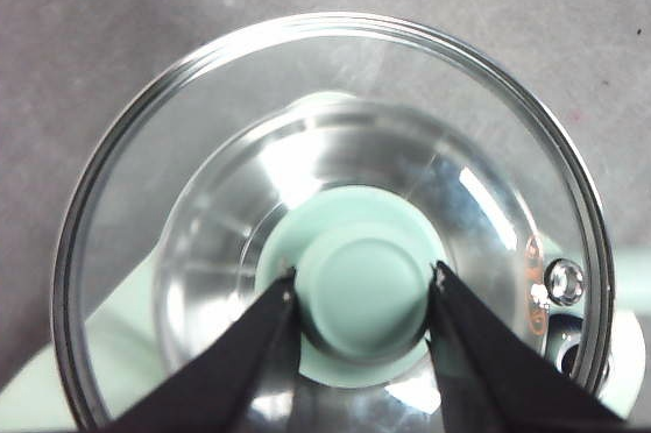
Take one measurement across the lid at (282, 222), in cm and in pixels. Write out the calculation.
Physical size ≈ 15.0 cm
Edge pixels: (65, 222), (601, 222)
Size in pixels = 601 − 65 = 536 px
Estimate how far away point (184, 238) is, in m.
0.166
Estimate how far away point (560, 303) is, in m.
0.153
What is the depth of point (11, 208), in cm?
33.8
